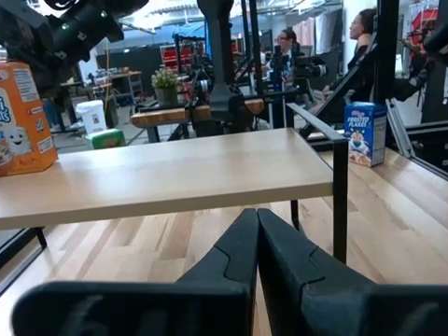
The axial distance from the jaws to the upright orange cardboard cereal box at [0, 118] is 23.4 centimetres.
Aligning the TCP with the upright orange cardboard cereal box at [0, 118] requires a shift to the left.
